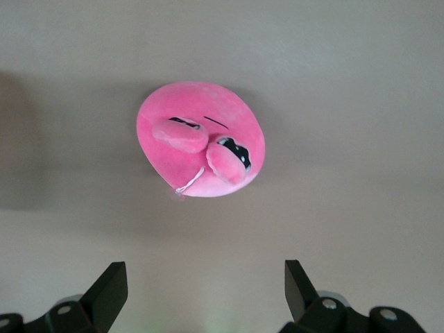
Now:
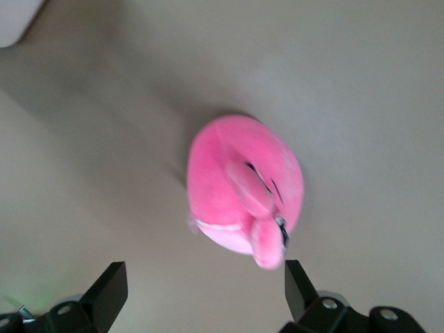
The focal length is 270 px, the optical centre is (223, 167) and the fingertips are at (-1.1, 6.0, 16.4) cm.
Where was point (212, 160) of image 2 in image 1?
[150, 138]
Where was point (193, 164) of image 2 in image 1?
[145, 152]
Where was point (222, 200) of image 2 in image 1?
[176, 160]
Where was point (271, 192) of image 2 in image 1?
[200, 126]
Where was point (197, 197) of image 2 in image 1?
[164, 173]
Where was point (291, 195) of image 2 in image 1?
[236, 117]
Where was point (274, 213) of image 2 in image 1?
[212, 138]
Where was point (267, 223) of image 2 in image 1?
[211, 149]
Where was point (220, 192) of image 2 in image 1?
[170, 155]
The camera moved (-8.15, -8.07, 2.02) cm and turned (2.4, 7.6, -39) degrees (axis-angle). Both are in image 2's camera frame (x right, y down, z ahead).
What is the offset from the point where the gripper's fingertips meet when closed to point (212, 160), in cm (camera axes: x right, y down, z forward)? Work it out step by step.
Same point in image 1: (150, 138)
Lens distortion: small
Corrected for the turn = (150, 138) rotated by (-2.4, -7.6, 39) degrees = (146, 95)
Shift in x = 146 - 212 = -66 px
Pixels from centre = 146 - 223 = -77 px
Depth = (focal length × move right - pixels from centre × move ahead) / shift = (270 × (-8.15) - (-77) × 2.02) / (-66) = (-2200.5 - (-155.54)) / (-66) = -2044.96 / (-66) = 31.0 cm
Right of the camera = (x - centre x) × depth / focal length = (212 - 223) × 31.0 / 270 = -1.3 cm
Down from the camera = (y - centre y) × depth / focal length = (160 - 167) × 31.0 / 270 = -0.8 cm
From the fingertips = (right, down, depth) - fingertips = (-1.3, -0.8, 31.0) - (-1.1, 6.0, 16.4) = (-0.2, -6.8, 14.6) cm
Is that point where the fingertips would close? no
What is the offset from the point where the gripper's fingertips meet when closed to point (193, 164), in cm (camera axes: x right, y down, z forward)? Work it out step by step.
Same point in image 1: (145, 152)
Lens distortion: small
Corrected for the turn = (145, 152) rotated by (-2.4, -7.6, 39) degrees = (132, 103)
Shift in x = 132 - 193 = -61 px
Pixels from centre = 132 - 223 = -91 px
Depth = (focal length × move right - pixels from centre × move ahead) / shift = (270 × (-8.15) - (-91) × 2.02) / (-61) = (-2200.5 - (-183.82)) / (-61) = -2016.68 / (-61) = 33.1 cm
Right of the camera = (x - centre x) × depth / focal length = (193 - 223) × 33.1 / 270 = -3.7 cm
Down from the camera = (y - centre y) × depth / focal length = (164 - 167) × 33.1 / 270 = -0.4 cm
From the fingertips = (right, down, depth) - fingertips = (-3.7, -0.4, 33.1) - (-1.1, 6.0, 16.4) = (-2.6, -6.4, 16.7) cm
Is that point where the fingertips would close? no
